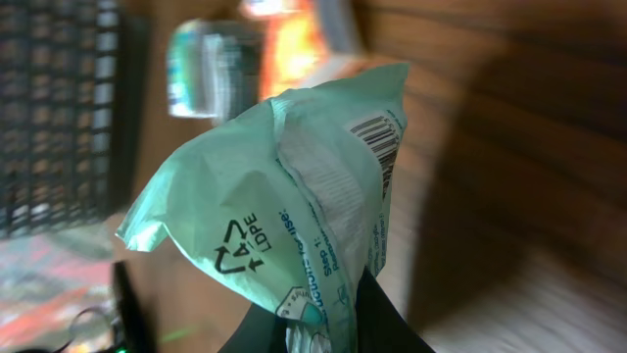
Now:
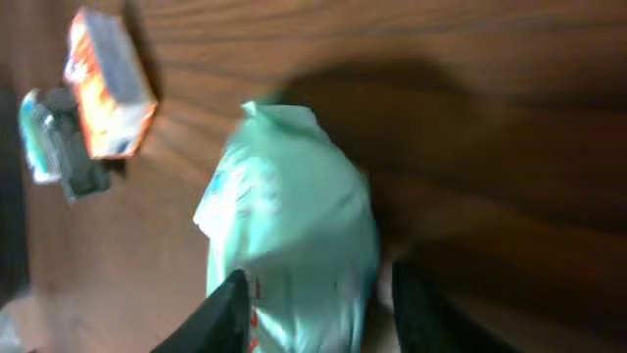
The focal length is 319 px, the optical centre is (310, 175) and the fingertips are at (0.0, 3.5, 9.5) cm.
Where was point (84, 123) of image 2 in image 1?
[271, 63]
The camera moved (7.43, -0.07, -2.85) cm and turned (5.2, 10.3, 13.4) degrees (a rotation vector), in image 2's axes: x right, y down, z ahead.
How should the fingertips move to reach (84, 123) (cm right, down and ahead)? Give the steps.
In image 1: (271, 63)
Lens distortion: small
With the camera's turn undone = (271, 63) rotated by (-5.2, -10.3, -13.4) degrees = (191, 109)
Disparity in x = 191 - 84 = 107 px
Pixels from centre = 191 - 310 = -119 px
Depth = (focal length * move right - pixels from centre * move ahead) / disparity = (319 * 7.43 - (-119) * (-2.85)) / 107 = (2370.17 - 339.15) / 107 = 2031.02 / 107 = 19.0 cm
Right of the camera = (x - centre x) * depth / focal length = (84 - 310) * 19.0 / 319 = -13.5 cm
Down from the camera = (y - centre y) * depth / focal length = (123 - 175) * 19.0 / 319 = -3.1 cm
From the fingertips = (right, down, depth) - fingertips = (-13.5, -3.1, 19.0) - (0.0, 3.5, 9.5) = (-13.5, -6.6, 9.5) cm
Between the fingers? no
